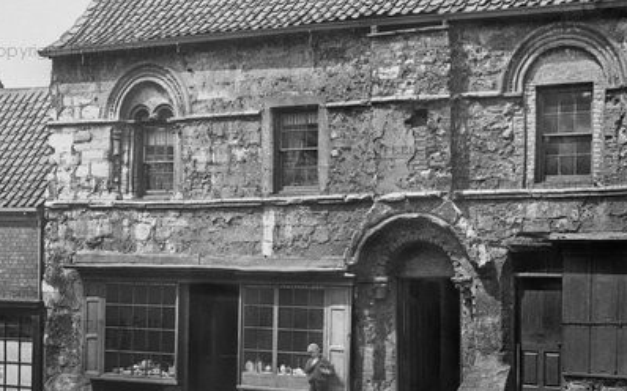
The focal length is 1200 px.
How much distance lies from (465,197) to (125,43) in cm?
745

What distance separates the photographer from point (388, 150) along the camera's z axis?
2073cm

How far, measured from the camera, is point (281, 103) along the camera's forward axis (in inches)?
859

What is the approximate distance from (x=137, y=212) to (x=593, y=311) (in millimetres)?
9175

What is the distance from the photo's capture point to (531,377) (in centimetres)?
1995

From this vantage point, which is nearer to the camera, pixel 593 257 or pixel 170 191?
pixel 593 257

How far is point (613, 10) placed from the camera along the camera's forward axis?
1898 cm

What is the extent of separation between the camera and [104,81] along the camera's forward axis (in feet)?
78.1

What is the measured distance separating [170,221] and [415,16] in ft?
20.7

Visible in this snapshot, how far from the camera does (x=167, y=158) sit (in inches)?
923

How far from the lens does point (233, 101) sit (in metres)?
22.5

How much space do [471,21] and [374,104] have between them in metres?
2.22

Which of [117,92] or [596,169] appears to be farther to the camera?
[117,92]

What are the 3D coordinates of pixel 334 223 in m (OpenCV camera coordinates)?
(0.38, 0.49, 21.32)

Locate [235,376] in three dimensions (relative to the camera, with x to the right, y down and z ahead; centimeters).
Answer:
(-152, 352, 2345)

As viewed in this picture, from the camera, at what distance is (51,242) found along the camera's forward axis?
79.4 ft

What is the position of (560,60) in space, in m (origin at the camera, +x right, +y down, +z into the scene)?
(4.04, -2.20, 19.53)

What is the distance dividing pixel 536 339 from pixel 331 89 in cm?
567

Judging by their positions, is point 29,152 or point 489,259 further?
point 29,152

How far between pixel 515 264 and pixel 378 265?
2.44m

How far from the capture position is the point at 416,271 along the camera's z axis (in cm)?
2081
